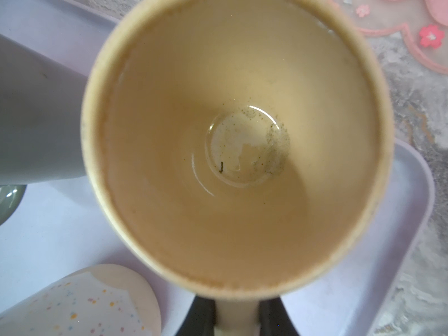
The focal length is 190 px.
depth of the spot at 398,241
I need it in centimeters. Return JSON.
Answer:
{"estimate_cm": 11.9}
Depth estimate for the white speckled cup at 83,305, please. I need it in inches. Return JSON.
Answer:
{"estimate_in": 4.3}
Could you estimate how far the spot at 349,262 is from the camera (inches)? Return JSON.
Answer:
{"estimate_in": 5.1}
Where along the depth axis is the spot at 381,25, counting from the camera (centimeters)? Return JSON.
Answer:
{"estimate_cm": 12.3}
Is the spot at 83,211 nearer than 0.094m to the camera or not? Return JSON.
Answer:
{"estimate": false}
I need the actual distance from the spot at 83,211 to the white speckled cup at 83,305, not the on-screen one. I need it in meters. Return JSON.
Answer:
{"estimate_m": 0.079}
